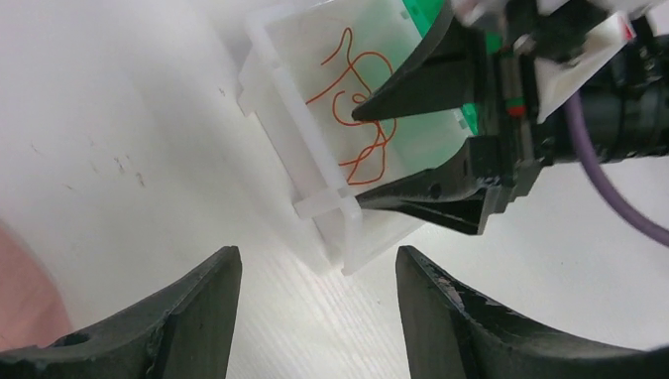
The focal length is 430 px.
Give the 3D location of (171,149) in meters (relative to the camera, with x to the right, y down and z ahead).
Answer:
(-0.116, -0.028, 0.302)

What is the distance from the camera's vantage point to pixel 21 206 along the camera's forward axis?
25.8 centimetres

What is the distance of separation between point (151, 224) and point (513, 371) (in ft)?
0.894

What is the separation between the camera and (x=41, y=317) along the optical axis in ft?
0.785

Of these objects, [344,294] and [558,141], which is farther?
[344,294]

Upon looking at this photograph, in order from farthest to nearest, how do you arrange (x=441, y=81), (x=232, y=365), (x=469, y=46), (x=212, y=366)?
(x=232, y=365)
(x=441, y=81)
(x=469, y=46)
(x=212, y=366)

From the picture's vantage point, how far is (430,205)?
0.819 ft

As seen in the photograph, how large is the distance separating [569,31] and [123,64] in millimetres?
280

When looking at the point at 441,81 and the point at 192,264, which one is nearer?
the point at 441,81

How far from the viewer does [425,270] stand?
0.376 feet

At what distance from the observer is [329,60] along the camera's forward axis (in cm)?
36.0

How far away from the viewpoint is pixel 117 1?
308 millimetres

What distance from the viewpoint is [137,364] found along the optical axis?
6.5 centimetres

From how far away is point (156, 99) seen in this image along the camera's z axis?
11.98 inches

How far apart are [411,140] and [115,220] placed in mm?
231

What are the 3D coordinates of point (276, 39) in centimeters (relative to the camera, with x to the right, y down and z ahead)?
(-3.9, -9.9, 28.4)

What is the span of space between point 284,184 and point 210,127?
0.069m

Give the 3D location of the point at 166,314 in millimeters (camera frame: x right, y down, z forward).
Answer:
(-34, 25, 85)

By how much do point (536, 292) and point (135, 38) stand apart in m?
0.411

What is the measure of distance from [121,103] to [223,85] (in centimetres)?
7.4

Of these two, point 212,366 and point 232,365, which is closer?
point 212,366

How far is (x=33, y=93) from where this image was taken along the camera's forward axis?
27.3 centimetres

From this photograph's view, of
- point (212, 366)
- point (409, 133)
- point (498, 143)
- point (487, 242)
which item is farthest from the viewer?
point (487, 242)
